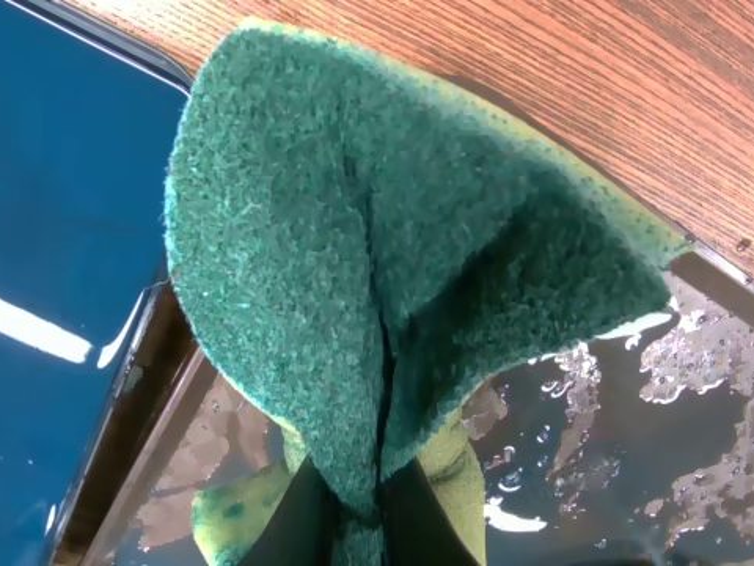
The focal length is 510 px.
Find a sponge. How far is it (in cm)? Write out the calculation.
Pixel: (379, 253)
Opposite edges: (212, 54), (507, 368)
Span in pixels = √((507 − 212)² + (368 − 54)²) = 431 px
Physical span ≈ 7.4 cm
Depth = focal length × physical span / span in pixels = 510 × 7.4 / 431 = 8.8 cm
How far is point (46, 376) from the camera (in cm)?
20.1
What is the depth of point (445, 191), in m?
0.086
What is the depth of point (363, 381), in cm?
8.1
